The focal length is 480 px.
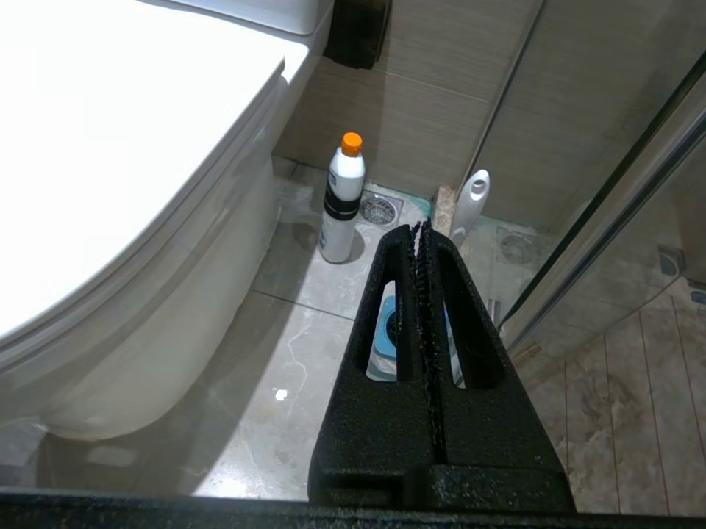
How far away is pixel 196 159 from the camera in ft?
1.384

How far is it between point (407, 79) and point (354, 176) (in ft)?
0.811

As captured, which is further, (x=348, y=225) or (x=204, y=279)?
(x=348, y=225)

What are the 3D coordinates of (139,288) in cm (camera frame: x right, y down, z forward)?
(-18.0, 2.0, 40.4)

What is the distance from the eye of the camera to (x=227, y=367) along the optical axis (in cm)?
78.0

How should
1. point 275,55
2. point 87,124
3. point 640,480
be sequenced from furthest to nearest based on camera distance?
point 640,480 > point 275,55 > point 87,124

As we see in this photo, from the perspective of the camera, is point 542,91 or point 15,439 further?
point 542,91

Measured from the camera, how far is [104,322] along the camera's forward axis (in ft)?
1.263

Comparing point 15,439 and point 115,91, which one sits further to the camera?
point 15,439

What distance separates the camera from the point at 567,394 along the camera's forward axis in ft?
2.721

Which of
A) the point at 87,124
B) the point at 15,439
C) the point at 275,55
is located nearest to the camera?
the point at 87,124

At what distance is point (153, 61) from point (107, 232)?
0.226 metres

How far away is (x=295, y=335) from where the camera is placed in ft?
2.736

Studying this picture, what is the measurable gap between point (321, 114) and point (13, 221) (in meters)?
0.714

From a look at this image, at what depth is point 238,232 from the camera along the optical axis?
0.734m

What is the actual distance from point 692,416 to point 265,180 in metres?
0.896

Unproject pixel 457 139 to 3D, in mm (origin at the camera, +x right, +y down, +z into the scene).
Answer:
(212, -254, 946)

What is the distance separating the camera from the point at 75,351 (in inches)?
14.82

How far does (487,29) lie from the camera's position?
0.768 meters

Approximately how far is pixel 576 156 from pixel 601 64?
187 mm

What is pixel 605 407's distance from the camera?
0.829 meters

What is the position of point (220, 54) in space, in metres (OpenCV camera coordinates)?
(-0.144, -0.230, 0.520)

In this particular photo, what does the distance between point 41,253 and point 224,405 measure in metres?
0.458
